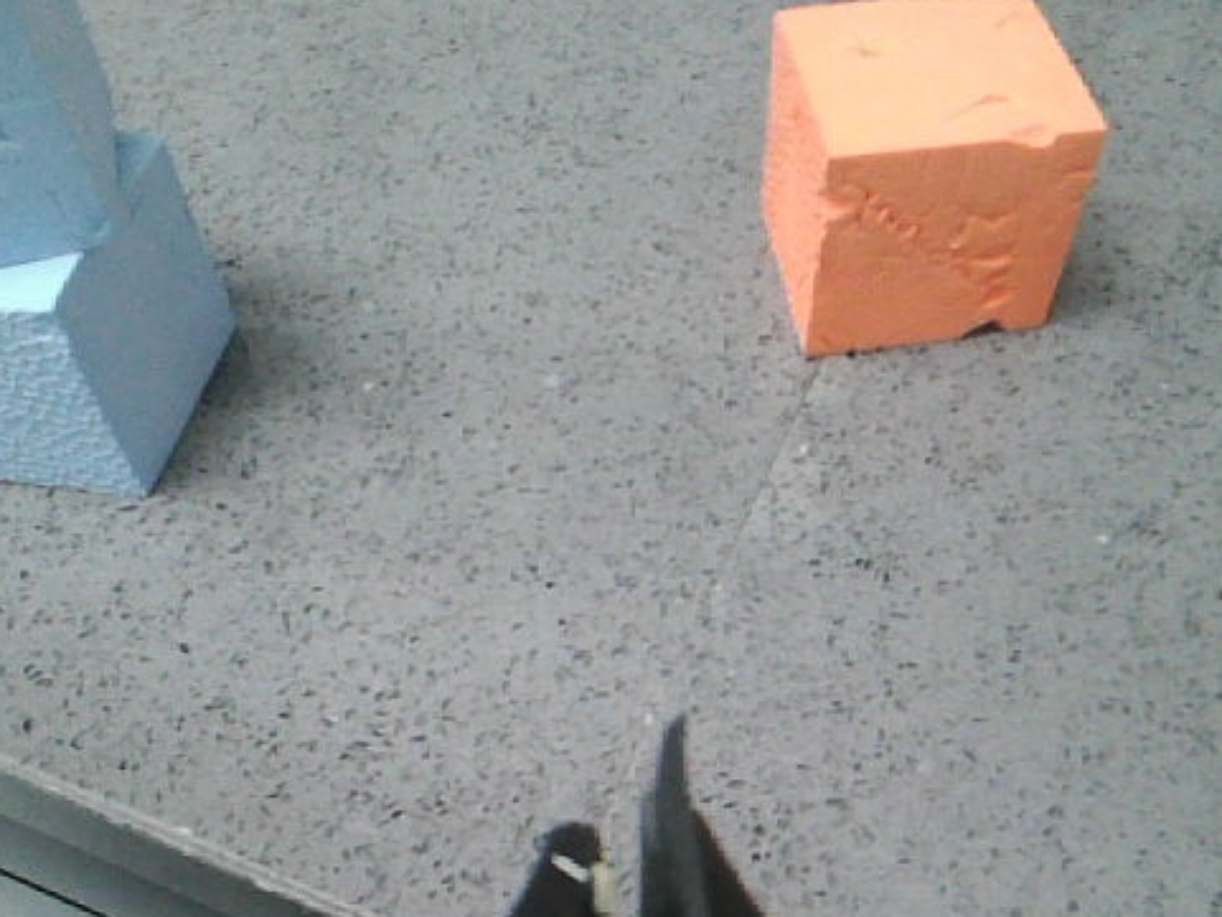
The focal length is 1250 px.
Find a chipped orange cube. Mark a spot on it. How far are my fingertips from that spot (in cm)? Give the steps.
Where the fingertips would meet: pixel (638, 913), depth ≈ 11.7 cm
Chipped orange cube: pixel (926, 163), depth ≈ 27.6 cm
Forward = object depth - fingertip depth = 27.6 - 11.7 = 15.9 cm
Right of the fingertips ≈ 6.7 cm
Down from the fingertips ≈ -12.1 cm
Total distance = √(forward² + right² + down²) = √(15.9² + 6.7² + (-12.1)²) = 21.1 cm
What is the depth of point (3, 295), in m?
0.259
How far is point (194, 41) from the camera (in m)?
0.420
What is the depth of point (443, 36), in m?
0.415
